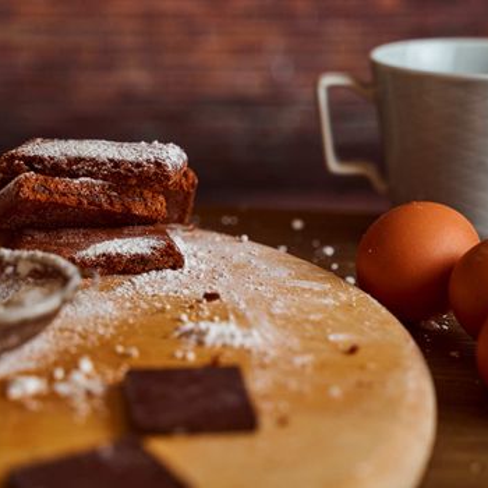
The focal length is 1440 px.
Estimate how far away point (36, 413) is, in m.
0.49
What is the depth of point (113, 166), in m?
0.61
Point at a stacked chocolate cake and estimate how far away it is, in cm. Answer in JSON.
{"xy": [92, 201], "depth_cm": 61.1}
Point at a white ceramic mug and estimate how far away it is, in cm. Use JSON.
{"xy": [477, 124], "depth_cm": 67.6}
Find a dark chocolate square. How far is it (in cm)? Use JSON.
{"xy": [187, 400], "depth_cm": 48.8}
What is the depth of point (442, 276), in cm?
59.1
